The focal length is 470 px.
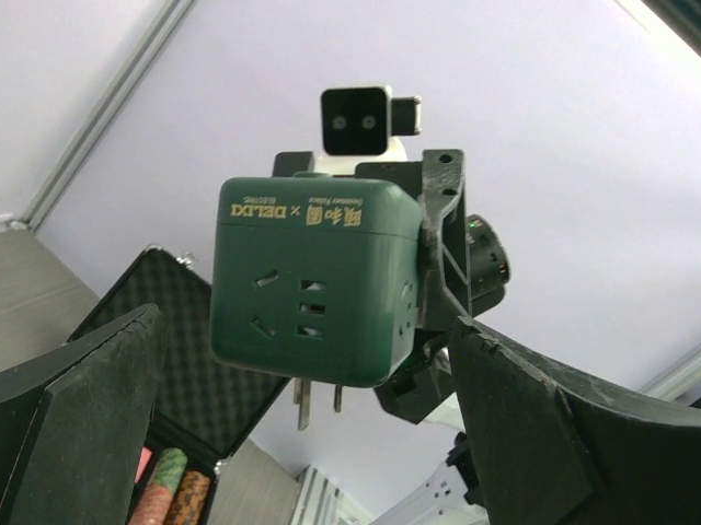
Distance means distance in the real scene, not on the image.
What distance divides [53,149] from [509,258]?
0.810m

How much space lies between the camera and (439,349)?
362 mm

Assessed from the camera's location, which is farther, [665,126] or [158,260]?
[665,126]

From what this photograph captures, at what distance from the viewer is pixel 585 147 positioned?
76.4 cm

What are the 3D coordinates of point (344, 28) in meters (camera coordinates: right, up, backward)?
(-0.011, 0.381, -0.769)

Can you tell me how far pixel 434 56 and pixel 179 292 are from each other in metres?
0.545

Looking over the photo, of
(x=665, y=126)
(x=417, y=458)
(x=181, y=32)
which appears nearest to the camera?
(x=665, y=126)

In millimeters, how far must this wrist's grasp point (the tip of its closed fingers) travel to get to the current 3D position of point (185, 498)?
595

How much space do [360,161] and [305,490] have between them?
75.4 centimetres

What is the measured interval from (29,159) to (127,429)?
83.6 cm

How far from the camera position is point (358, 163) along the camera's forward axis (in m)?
0.279

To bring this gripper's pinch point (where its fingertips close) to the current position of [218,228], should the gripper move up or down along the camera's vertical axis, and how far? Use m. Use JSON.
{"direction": "up", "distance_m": 0.029}

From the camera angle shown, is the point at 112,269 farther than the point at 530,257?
Yes

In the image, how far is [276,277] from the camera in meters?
0.134

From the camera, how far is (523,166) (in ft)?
2.559

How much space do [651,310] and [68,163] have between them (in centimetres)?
104.6

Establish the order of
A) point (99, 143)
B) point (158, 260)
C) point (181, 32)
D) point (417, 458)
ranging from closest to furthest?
point (158, 260) < point (181, 32) < point (99, 143) < point (417, 458)

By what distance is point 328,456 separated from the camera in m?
0.941

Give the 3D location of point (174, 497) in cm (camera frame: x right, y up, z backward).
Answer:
(-23.7, -31.6, -61.7)

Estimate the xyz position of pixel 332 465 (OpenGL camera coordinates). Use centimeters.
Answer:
(-3.7, -40.7, -94.4)

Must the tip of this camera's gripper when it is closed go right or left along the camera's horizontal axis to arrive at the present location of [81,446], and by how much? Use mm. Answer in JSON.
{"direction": "left", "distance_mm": 39}

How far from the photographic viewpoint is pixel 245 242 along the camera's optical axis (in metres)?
0.136

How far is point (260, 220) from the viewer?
0.444 feet

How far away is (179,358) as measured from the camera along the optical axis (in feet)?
2.309

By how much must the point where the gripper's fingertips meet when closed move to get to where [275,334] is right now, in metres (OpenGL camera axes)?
(-0.008, -0.002, 0.014)

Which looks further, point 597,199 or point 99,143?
point 99,143
